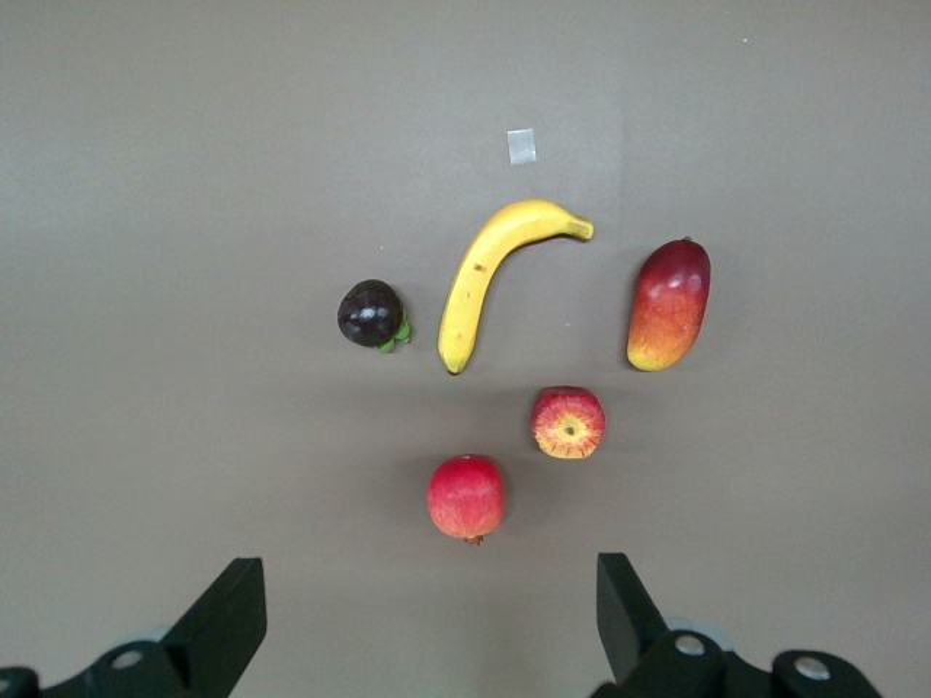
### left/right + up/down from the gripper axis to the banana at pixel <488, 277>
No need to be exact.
To line the gripper up with the banana at pixel <488, 277> in its own frame, it should move 3 centimeters right and 10 centimeters up.

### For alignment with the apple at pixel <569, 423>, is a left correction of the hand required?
nope

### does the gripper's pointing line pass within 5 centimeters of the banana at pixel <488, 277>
nope

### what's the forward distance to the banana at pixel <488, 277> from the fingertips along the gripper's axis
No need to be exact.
The approach-axis offset between the TCP and the banana at pixel <488, 277> is 36 centimeters.

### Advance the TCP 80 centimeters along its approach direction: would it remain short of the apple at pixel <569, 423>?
nope

